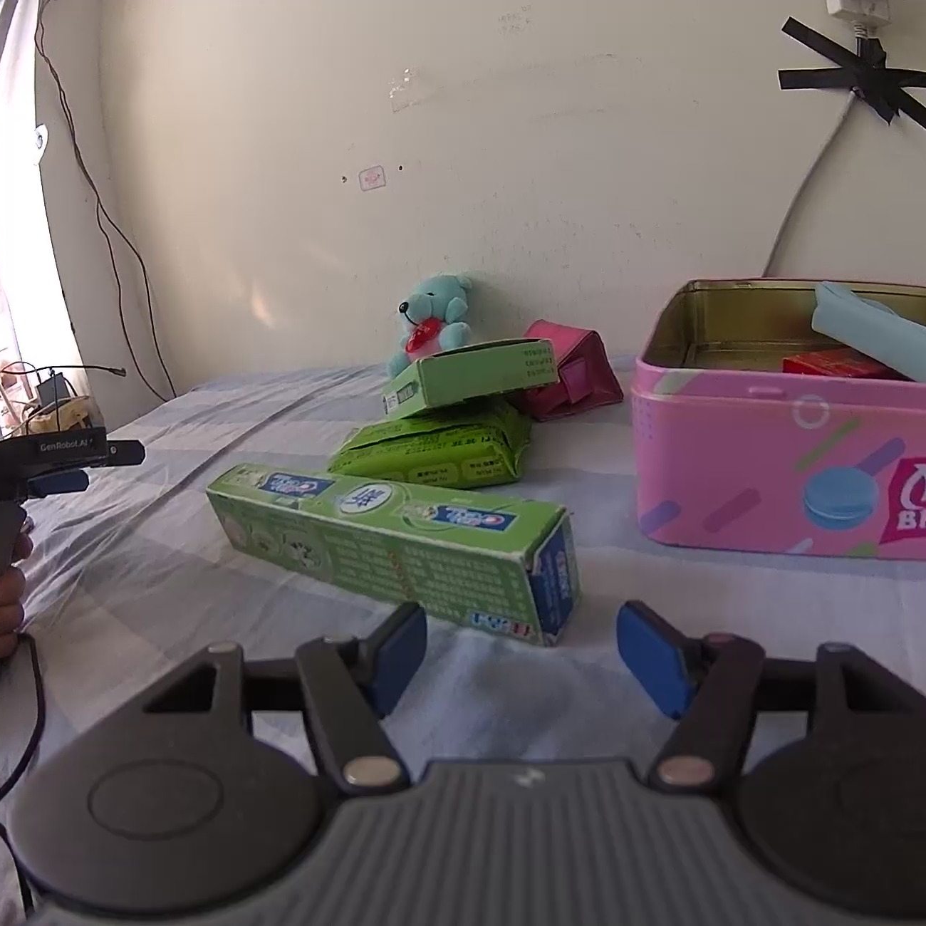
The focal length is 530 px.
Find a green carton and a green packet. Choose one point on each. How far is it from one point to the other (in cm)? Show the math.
Green carton: pixel (474, 382), depth ≈ 27.2 cm
Green packet: pixel (438, 446), depth ≈ 26.8 cm
Difference across the image ≈ 3.8 cm
Depth difference = 27.2 − 26.8 = 0.4 cm
Total distance = √(difference across the image² + depth difference²) = √(3.8² + 0.4²) = 3.8 cm
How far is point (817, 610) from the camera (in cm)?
16.0
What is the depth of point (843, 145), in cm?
31.5
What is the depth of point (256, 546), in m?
0.242
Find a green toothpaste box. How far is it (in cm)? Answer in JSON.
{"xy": [388, 542], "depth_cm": 18.0}
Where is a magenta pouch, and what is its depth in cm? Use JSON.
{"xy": [573, 375], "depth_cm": 34.2}
